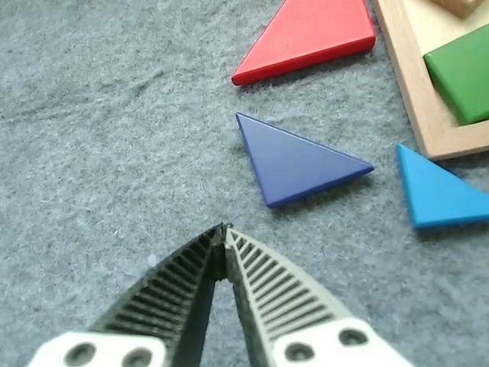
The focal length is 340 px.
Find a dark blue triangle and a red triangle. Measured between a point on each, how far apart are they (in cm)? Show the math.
Dark blue triangle: at (294, 167), depth ≈ 14.6 cm
Red triangle: at (309, 32), depth ≈ 16.2 cm
Difference across the image ≈ 6.5 cm
Depth difference = 16.2 - 14.6 = 1.6 cm
Distance = √(difference across the image² + depth difference²) = √(6.5² + 1.6²) = 6.7 cm
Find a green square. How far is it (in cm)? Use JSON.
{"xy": [457, 65], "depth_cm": 13.8}
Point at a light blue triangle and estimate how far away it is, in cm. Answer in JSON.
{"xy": [442, 199], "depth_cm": 12.9}
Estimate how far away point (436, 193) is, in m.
0.130
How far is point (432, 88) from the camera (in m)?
0.141
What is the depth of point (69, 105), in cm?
20.0
